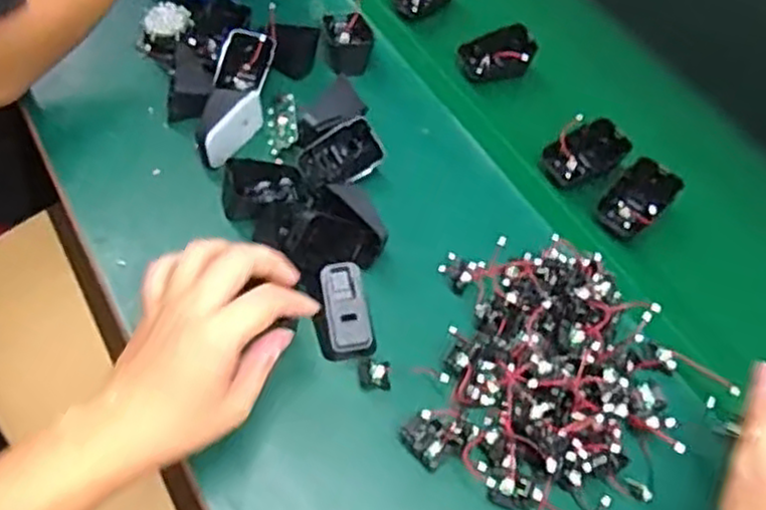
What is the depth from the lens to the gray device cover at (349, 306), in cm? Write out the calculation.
Edges: (332, 263), (351, 359)
Actual span across the line of sight ≈ 7.3 cm
Span in the image = √((351 − 332)² + (359 − 263)²) = 98 px
Focal length ≈ 740 px
Depth = focal length × actual span / span in the image = 740 × 7.3 / 98 = 55.1 cm
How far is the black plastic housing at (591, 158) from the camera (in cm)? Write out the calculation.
Edges: (551, 183), (615, 125)
Actual span across the line of sight ≈ 7.6 cm
Span in the image = √((615 − 551)² + (183 − 125)²) = 86 px
Depth = focal length × actual span / span in the image = 740 × 7.6 / 86 = 65.4 cm
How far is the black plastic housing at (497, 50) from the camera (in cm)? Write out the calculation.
Edges: (460, 70), (536, 43)
Actual span across the line of sight ≈ 7.8 cm
Span in the image = √((536 − 460)² + (70 − 43)²) = 81 px
Depth = focal length × actual span / span in the image = 740 × 7.8 / 81 = 71.3 cm
